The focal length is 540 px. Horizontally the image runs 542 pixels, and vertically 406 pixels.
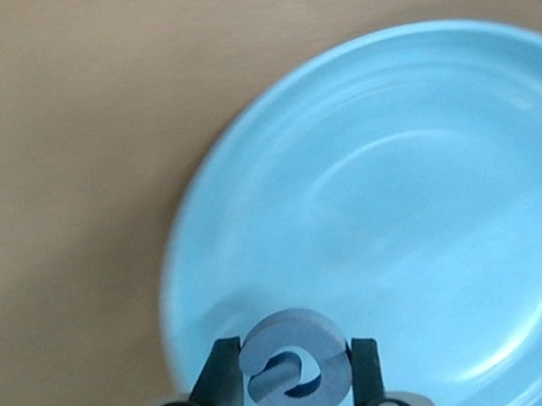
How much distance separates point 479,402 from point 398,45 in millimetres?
152

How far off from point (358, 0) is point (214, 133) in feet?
0.231

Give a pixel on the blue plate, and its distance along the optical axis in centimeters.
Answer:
(439, 182), 20.4 centimeters

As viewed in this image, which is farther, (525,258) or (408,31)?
(525,258)

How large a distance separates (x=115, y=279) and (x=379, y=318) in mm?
102

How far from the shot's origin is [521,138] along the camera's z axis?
0.199 meters

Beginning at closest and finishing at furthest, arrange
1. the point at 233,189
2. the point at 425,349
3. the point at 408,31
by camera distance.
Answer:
the point at 408,31 < the point at 233,189 < the point at 425,349

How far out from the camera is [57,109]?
0.633 ft

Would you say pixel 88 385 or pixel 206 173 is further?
pixel 88 385

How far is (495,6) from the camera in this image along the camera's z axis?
19.1 cm

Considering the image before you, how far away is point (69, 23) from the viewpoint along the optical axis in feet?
0.611

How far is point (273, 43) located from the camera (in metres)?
0.191

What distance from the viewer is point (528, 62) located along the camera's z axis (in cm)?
18.3

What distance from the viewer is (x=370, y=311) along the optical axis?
214mm

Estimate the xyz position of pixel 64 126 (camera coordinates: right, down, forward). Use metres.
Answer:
(-0.071, -0.027, 0.195)

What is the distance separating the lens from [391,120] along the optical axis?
0.196 metres

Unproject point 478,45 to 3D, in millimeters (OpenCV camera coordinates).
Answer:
(72, -55, 180)
